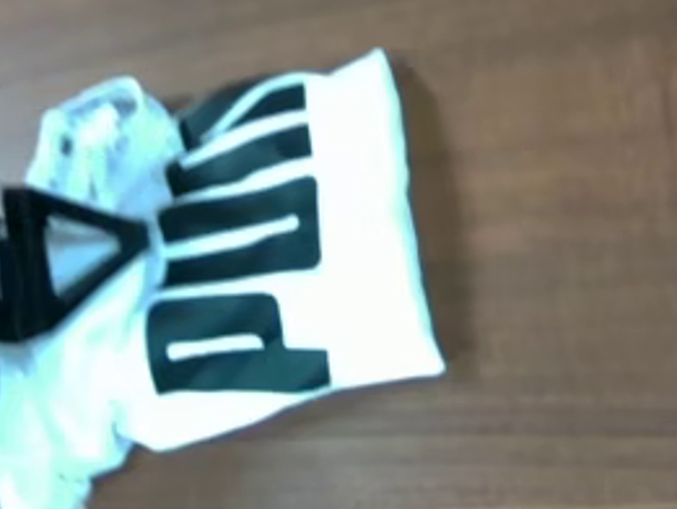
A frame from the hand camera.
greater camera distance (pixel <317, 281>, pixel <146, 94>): Pixel <146, 94>
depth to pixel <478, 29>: 44.5 centimetres
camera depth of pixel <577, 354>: 39.0 centimetres
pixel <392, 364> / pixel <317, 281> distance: 5.1 centimetres
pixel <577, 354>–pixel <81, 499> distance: 26.0 centimetres
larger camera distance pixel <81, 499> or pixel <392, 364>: Pixel <81, 499>
